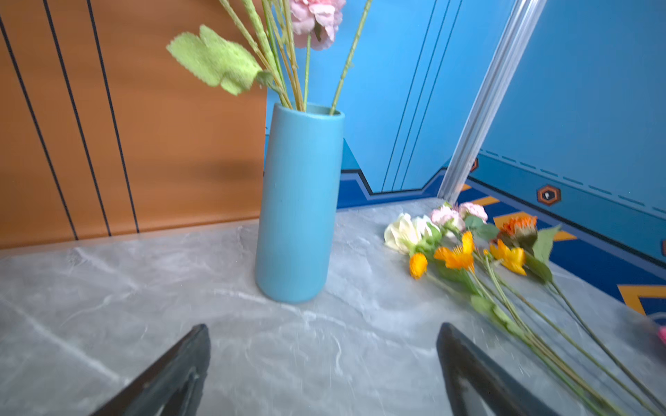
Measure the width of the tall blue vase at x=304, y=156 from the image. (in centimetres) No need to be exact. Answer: 8 cm
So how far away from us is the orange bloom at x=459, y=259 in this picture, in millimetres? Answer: 340 mm
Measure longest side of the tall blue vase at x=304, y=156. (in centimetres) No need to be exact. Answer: 22 cm
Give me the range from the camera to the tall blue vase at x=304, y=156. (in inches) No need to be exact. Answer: 9 in
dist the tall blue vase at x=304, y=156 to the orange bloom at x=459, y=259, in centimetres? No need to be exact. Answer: 27 cm
